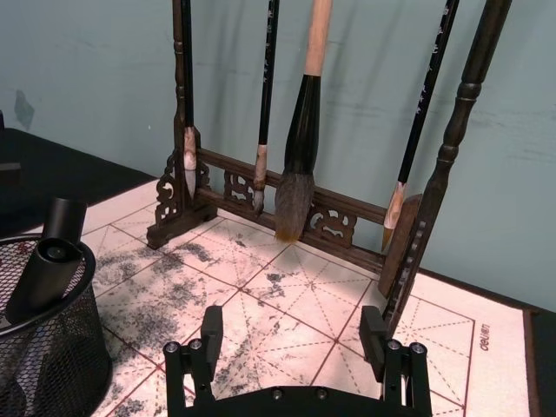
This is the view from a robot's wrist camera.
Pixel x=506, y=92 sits 12 inches from the camera.
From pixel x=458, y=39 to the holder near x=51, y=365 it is 15 inches.
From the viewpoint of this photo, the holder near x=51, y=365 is 7 inches away.
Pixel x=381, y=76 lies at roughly 14 inches from the camera.
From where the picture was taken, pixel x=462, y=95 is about 8 inches away.
